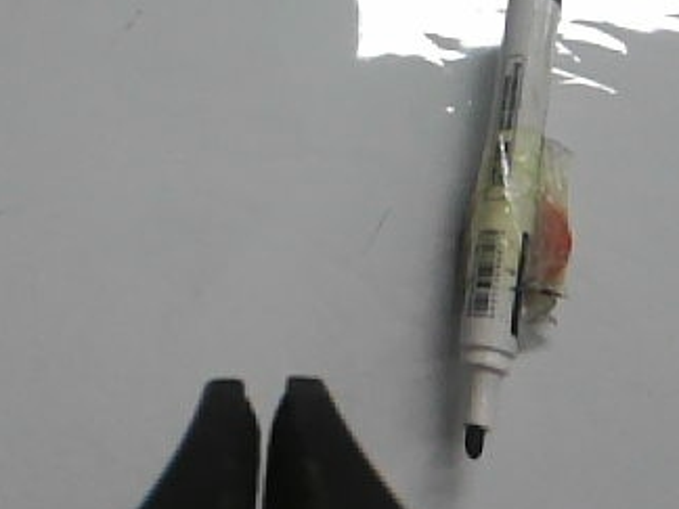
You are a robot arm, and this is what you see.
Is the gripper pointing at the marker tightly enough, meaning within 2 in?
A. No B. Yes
A.
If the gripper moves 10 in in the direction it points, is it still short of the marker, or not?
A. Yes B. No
B.
